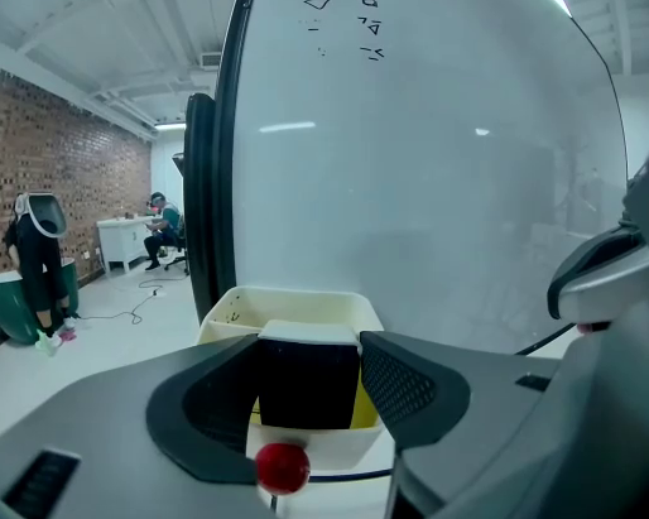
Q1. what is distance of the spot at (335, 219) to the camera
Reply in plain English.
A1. Roughly 15.4 centimetres.

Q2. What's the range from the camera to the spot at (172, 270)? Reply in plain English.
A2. It's 250.2 centimetres away.

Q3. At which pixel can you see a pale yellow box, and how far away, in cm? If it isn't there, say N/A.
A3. (292, 298), 16.7 centimetres

